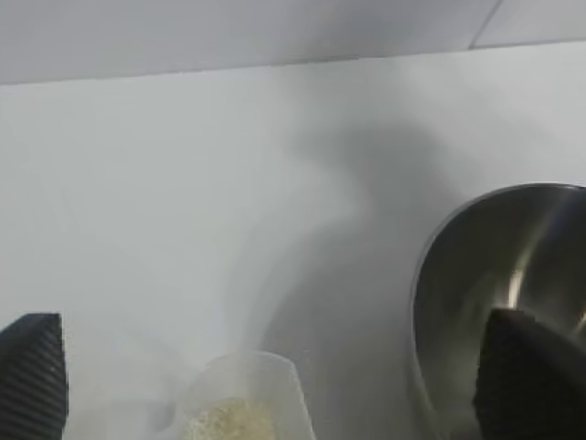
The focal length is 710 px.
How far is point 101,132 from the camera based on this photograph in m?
0.474

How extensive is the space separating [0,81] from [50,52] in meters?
0.041

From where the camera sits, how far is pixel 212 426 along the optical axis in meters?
0.352

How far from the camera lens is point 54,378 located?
0.117 m

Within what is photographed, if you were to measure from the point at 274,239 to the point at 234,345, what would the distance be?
0.252ft

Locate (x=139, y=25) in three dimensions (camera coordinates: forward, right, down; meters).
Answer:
(0.480, -0.105, -0.133)

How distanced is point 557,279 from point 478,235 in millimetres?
68

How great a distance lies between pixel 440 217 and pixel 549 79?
191 mm

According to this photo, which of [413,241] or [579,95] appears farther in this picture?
[579,95]

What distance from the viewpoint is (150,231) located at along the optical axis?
436mm

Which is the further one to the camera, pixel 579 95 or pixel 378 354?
pixel 579 95

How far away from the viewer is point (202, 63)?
0.529 meters

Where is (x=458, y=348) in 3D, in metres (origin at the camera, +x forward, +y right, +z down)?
(0.422, 0.097, 0.075)

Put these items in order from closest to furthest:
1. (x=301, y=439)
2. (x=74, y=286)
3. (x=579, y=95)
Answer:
1. (x=301, y=439)
2. (x=74, y=286)
3. (x=579, y=95)

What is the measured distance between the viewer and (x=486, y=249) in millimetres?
413

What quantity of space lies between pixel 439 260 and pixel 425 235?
92 millimetres

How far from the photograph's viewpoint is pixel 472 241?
1.315 ft

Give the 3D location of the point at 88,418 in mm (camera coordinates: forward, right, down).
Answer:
(368, -105, 102)

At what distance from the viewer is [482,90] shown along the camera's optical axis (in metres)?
0.564

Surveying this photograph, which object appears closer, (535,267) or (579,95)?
(535,267)

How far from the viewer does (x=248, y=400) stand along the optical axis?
360mm

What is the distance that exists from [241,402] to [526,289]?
19.0 centimetres

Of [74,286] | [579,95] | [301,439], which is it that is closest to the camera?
[301,439]
